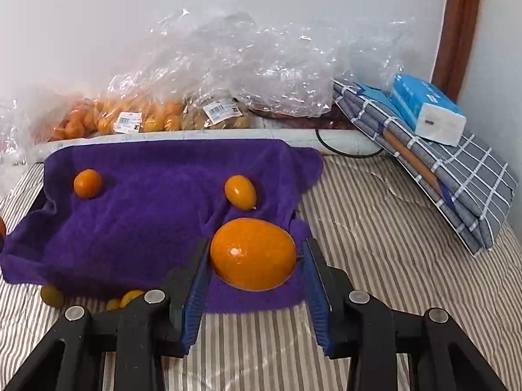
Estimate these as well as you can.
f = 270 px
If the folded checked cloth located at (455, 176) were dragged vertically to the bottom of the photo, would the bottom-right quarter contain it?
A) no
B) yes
B) yes
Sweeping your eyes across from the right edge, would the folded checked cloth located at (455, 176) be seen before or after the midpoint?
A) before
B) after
A) before
